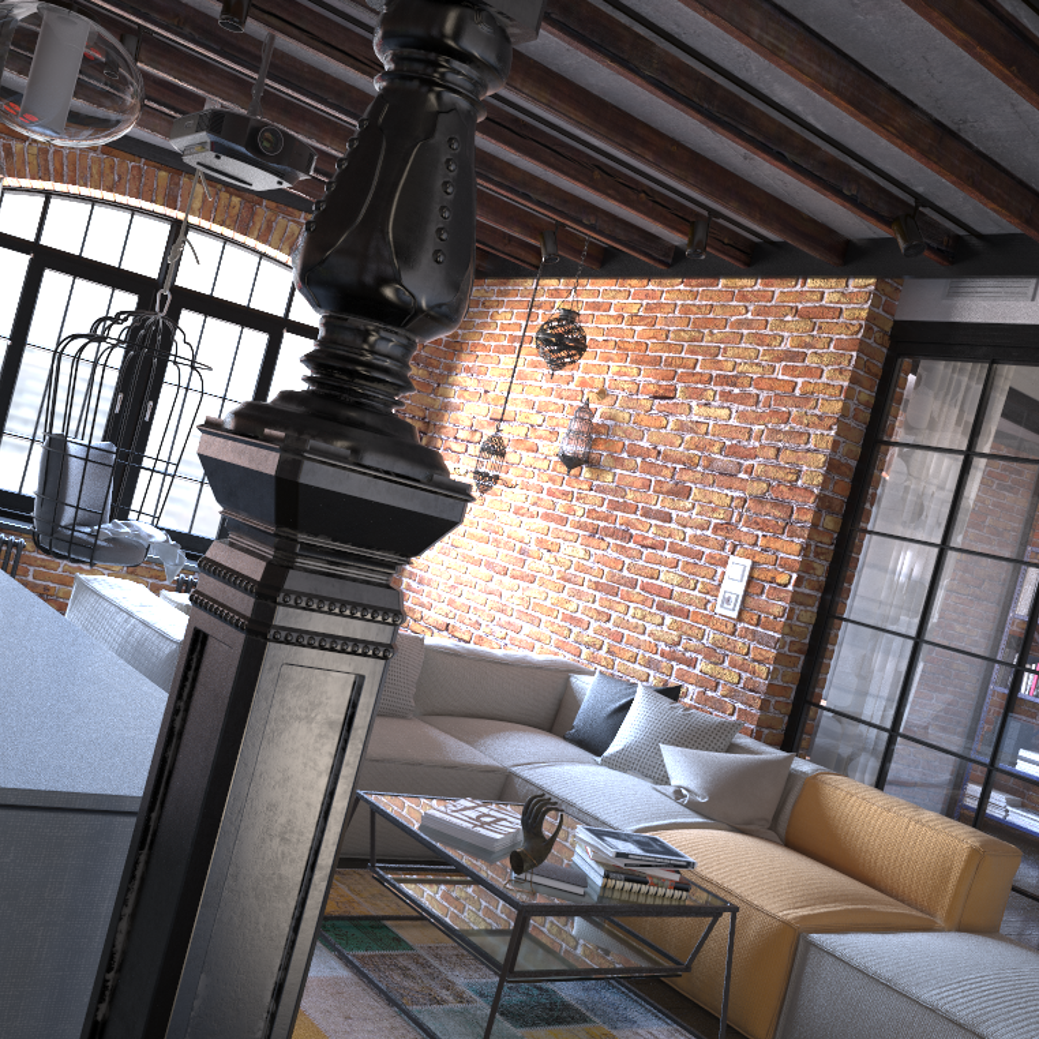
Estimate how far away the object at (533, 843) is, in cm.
285.9
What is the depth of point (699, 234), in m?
5.10
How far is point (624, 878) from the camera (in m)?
3.16
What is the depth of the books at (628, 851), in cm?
317.6
